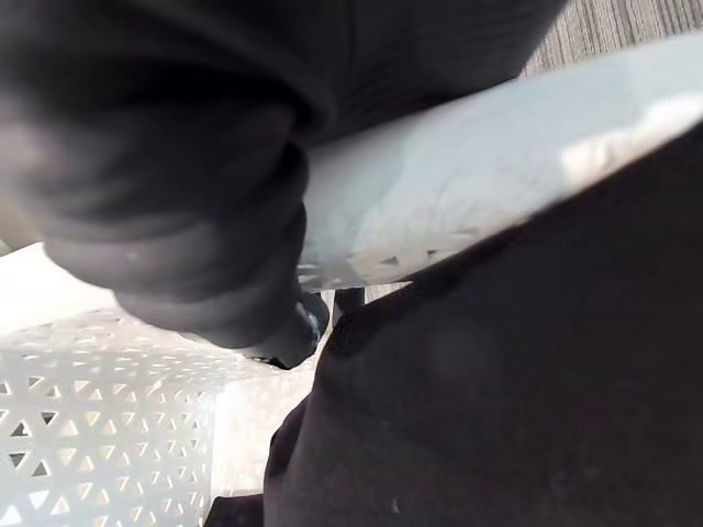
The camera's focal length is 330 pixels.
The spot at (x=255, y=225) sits 2.1 in from the camera.
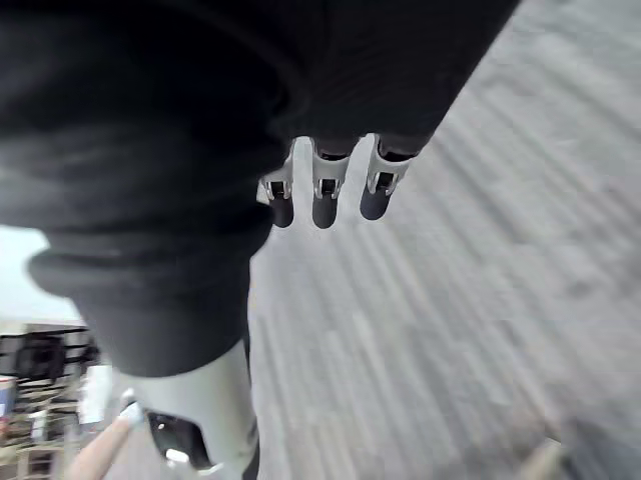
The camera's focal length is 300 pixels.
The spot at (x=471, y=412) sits 22.4 in from the camera.
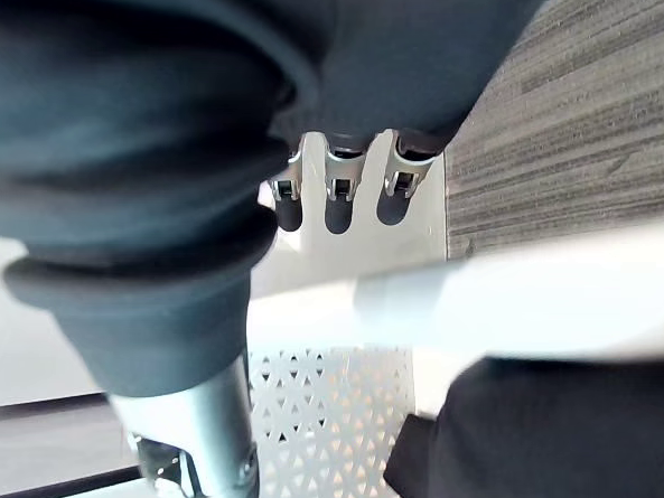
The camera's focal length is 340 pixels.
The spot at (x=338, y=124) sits 3.1 in from the camera.
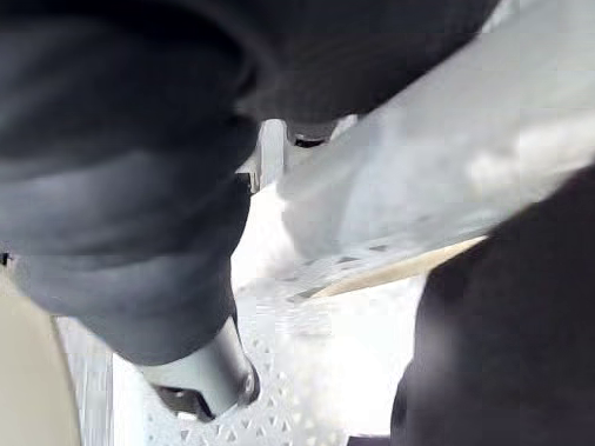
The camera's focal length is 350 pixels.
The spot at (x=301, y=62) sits 2.6 in from the camera.
